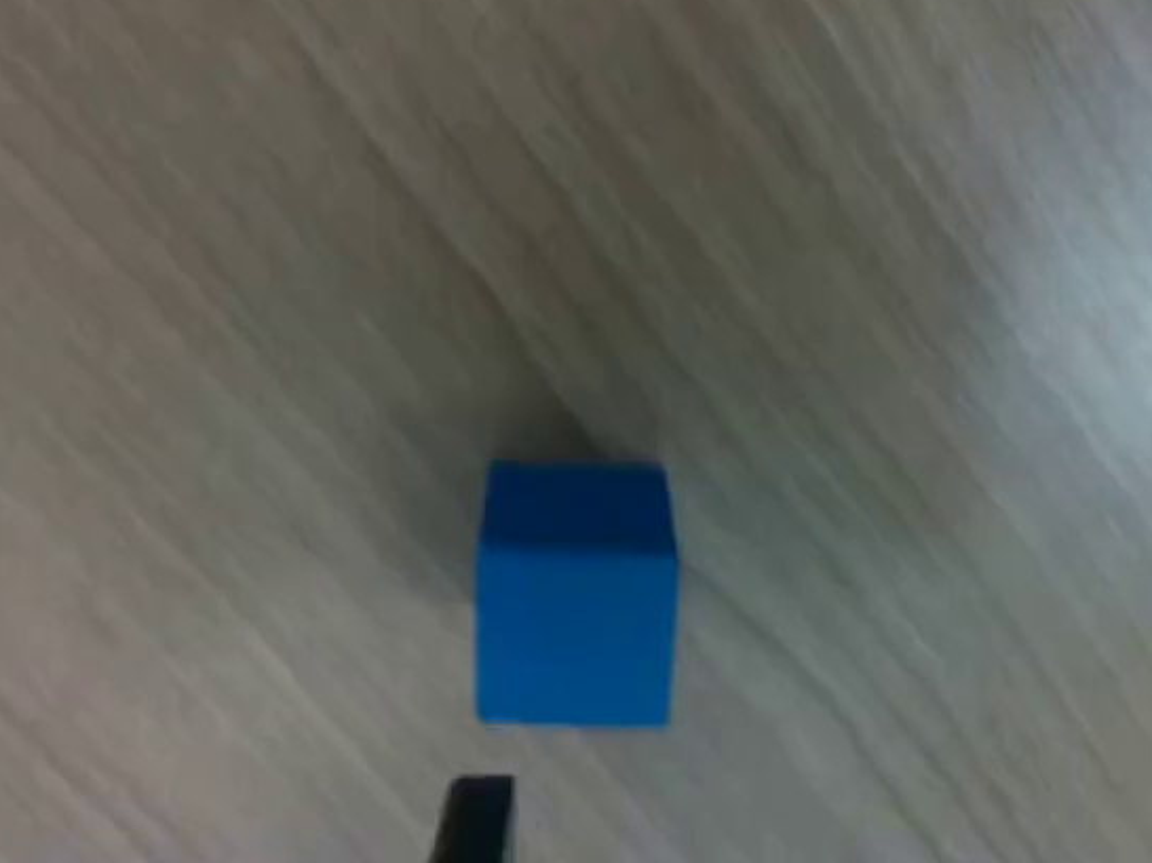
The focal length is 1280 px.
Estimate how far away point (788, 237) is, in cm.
17.2
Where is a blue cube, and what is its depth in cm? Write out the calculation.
Location: (577, 591)
Edge pixels: (577, 463), (577, 724)
Apparent span = 724 - 463 = 261 px
Actual span ≈ 3.5 cm
Distance from the camera = focal length × actual span / apparent span = 1280 × 3.5 / 261 = 17.2 cm
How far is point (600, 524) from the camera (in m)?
0.165
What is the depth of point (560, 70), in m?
0.163
